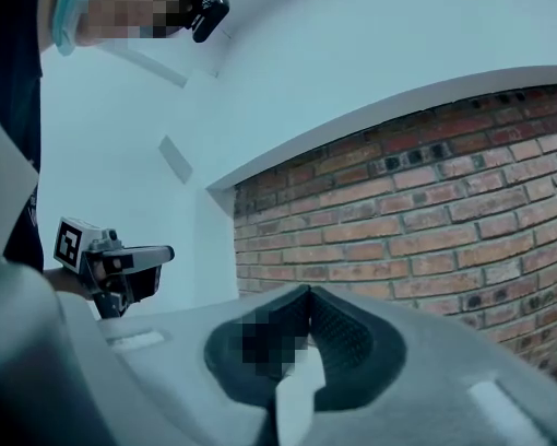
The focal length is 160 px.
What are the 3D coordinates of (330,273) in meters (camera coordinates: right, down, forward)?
(0.160, 0.164, 0.498)

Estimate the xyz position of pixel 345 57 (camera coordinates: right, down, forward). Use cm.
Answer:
(18.5, -50.7, 33.5)

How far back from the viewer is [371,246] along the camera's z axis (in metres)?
0.421

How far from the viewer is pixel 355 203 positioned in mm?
460

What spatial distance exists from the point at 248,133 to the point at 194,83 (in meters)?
0.667

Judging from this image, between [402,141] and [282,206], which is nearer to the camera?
[402,141]

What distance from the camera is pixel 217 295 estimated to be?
73.1 centimetres

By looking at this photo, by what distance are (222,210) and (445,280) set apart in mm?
905

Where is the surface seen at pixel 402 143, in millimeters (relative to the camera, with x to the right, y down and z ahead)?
(358, -231, 366)

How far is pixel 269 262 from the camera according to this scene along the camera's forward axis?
0.671m

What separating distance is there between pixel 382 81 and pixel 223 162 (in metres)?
0.641

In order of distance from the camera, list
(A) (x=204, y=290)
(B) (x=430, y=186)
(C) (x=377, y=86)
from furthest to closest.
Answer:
(A) (x=204, y=290) > (B) (x=430, y=186) > (C) (x=377, y=86)

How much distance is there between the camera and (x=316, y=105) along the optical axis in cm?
39.8

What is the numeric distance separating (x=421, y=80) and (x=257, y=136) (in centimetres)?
52.5

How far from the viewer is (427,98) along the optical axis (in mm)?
242

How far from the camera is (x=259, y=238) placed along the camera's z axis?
719mm

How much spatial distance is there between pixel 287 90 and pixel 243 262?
0.740 meters

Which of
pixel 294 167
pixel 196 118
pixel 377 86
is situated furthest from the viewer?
pixel 196 118

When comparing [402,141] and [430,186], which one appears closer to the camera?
[430,186]

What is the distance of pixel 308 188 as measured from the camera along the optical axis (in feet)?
1.885

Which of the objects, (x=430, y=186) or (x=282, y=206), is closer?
(x=430, y=186)

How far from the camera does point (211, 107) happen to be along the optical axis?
0.838 m

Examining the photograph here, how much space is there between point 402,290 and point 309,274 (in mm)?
292
